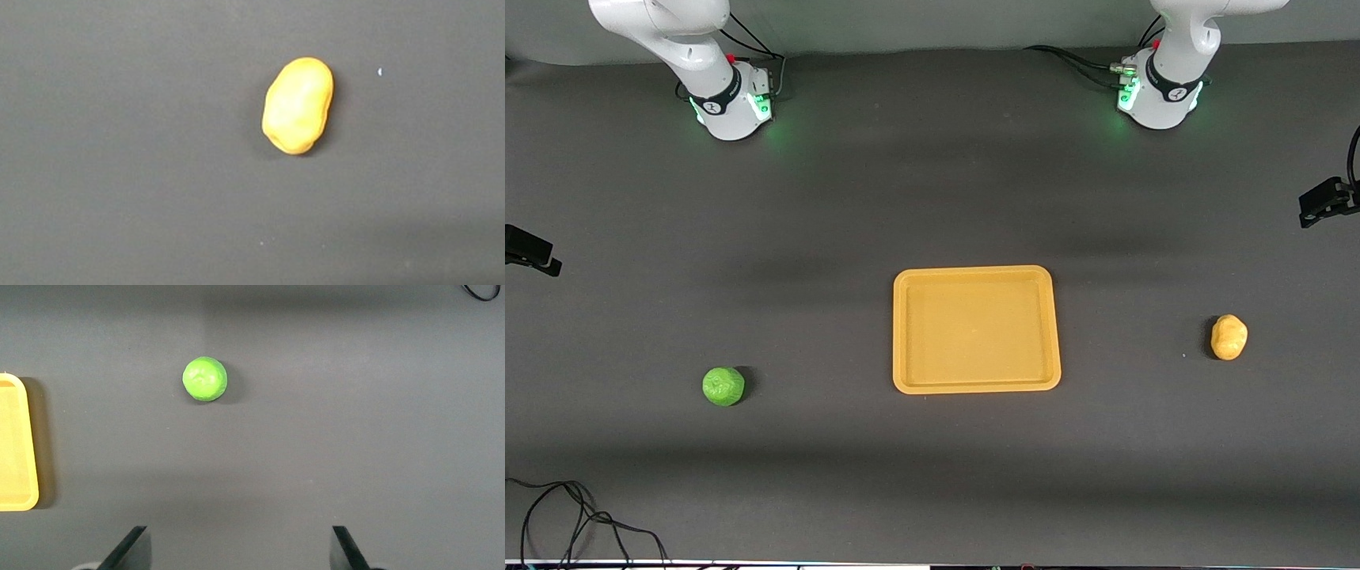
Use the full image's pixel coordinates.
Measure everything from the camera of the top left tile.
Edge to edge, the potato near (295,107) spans 2.6 inches.
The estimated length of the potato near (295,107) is 3.7 inches.
